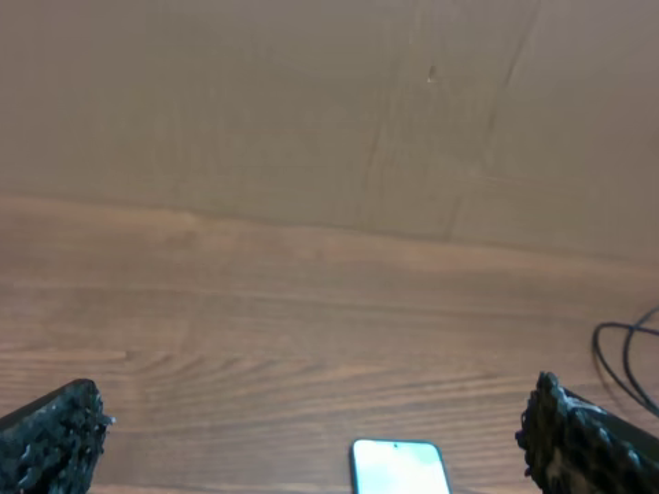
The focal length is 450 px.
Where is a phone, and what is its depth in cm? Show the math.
Position in the image: (396, 465)
Edge pixels: (353, 466), (444, 466)
Size in pixels = 444 - 353 = 91 px
Actual size ≈ 7.5 cm
Depth = focal length × actual size / size in pixels = 450 × 7.5 / 91 = 37.1 cm
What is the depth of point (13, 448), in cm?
6.9
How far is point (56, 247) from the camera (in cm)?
50.9
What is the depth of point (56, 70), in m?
0.507
